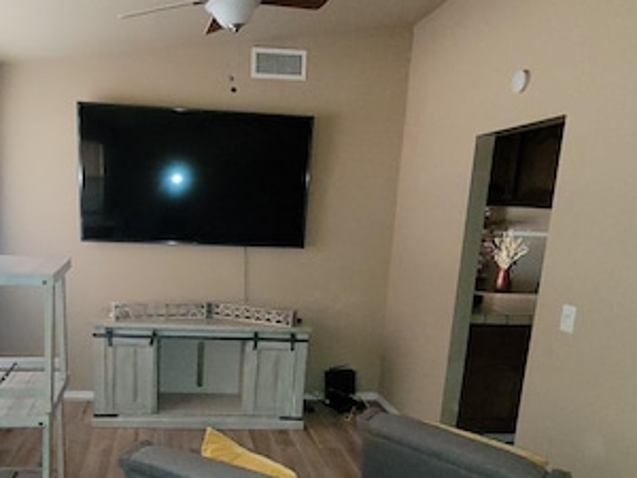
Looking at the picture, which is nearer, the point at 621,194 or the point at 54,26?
the point at 621,194

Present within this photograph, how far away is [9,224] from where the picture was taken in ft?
11.6

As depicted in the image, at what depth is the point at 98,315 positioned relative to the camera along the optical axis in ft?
11.8

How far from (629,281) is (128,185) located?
2987 mm

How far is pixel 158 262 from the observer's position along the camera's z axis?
12.4ft

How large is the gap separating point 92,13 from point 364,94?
1993 mm

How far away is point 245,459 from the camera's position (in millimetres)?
1543

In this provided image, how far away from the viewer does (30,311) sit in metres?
3.55

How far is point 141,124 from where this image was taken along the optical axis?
141 inches

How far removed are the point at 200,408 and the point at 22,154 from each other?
91.5 inches

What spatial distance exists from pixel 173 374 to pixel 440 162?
251cm

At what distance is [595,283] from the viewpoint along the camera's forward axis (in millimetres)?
2254

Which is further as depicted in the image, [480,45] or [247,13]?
[480,45]

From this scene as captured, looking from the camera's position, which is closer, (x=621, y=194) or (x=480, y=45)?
(x=621, y=194)

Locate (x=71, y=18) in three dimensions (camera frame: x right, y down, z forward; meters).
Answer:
(-1.46, -1.25, 2.92)

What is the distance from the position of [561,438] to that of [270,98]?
9.49 feet

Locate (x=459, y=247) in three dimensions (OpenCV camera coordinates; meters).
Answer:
(0.78, 0.09, 3.21)

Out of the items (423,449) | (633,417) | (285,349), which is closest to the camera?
(423,449)

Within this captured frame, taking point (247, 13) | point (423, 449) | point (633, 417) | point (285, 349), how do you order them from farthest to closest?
point (285, 349), point (247, 13), point (633, 417), point (423, 449)

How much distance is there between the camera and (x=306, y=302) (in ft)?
13.3

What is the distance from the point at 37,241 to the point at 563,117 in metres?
3.40

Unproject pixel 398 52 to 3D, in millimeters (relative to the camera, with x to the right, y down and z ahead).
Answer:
(508, -1323, 4134)

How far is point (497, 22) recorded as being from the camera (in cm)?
308
